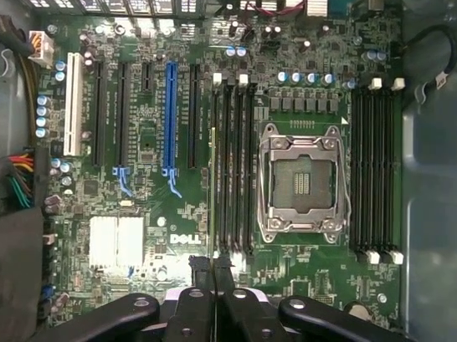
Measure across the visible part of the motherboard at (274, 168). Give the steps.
Actual size ≈ 30.2 cm
Opposite edges: (52, 168), (399, 168)
Apparent size = 399 − 52 = 347 px
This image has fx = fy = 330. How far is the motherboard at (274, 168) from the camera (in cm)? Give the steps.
Distance from the camera = focal length × actual size / apparent size = 330 × 30.2 / 347 = 28.7 cm
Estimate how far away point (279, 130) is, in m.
0.289
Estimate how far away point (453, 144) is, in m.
0.241
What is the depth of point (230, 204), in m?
0.284
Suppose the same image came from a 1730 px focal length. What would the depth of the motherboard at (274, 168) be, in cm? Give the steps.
Distance from the camera = focal length × actual size / apparent size = 1730 × 30.2 / 347 = 150.6 cm
